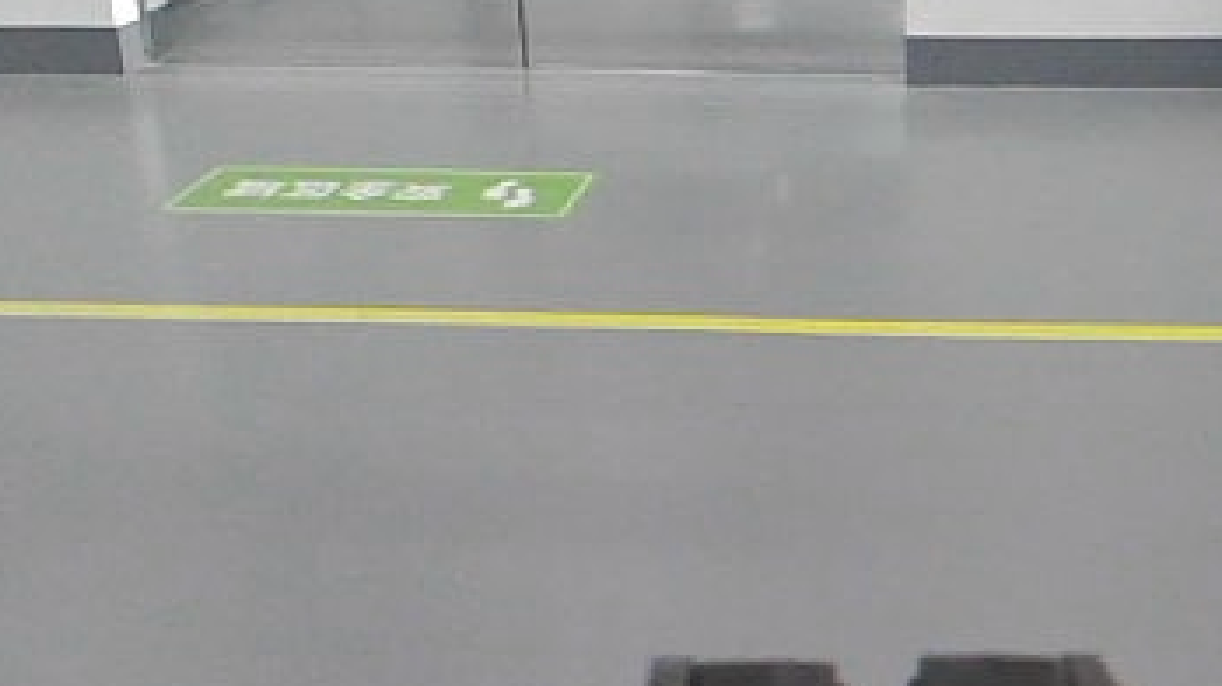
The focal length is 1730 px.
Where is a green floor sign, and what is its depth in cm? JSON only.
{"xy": [337, 190], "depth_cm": 320.9}
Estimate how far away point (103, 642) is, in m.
1.815
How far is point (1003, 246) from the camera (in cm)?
288.2
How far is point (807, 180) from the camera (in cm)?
323.2
